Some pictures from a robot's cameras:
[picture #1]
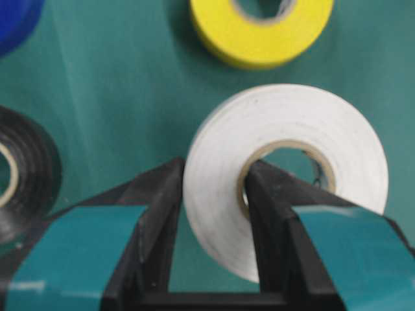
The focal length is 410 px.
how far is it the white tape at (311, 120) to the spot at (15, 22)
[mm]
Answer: 155 mm
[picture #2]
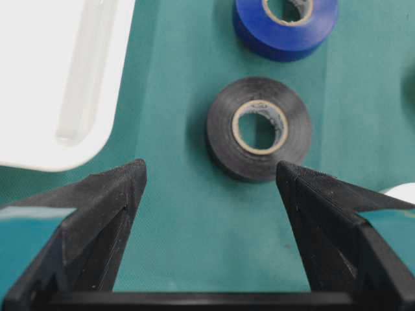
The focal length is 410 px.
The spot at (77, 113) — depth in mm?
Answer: 273 mm
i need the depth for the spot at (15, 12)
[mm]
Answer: 283 mm
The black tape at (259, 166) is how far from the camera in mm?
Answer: 264 mm
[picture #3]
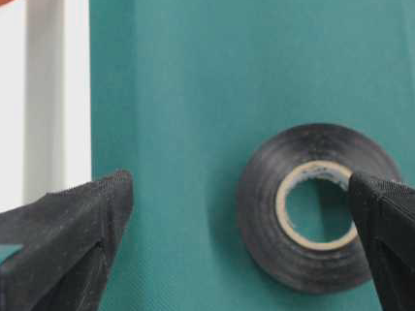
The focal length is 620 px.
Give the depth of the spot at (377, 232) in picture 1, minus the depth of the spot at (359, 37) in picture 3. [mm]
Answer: -206 mm
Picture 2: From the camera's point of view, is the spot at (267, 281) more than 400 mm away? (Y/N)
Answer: N
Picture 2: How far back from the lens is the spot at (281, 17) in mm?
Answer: 312 mm
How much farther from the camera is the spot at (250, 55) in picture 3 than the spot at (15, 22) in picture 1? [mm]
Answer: 89 mm
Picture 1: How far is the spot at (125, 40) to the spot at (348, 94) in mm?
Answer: 133 mm
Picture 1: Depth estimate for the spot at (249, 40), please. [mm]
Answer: 221 mm
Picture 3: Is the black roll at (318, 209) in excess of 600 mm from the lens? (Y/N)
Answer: N
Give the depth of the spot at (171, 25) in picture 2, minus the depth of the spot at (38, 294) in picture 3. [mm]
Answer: 191 mm
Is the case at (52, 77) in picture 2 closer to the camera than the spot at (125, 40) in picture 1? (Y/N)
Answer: N
